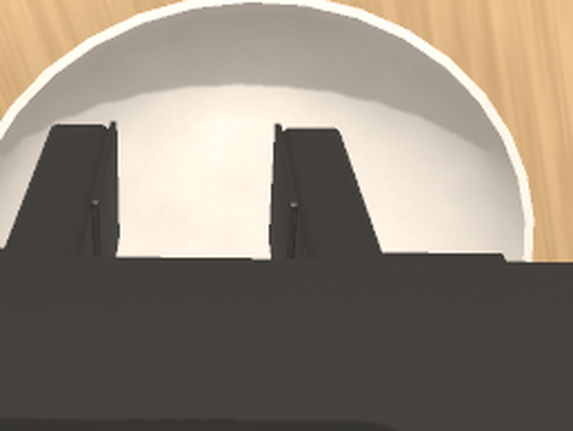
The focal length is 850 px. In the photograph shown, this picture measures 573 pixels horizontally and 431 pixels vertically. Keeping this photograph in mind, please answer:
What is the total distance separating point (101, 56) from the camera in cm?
26.5

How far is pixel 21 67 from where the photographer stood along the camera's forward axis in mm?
295

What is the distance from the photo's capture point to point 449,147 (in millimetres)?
306

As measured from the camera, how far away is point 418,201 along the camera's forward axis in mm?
327
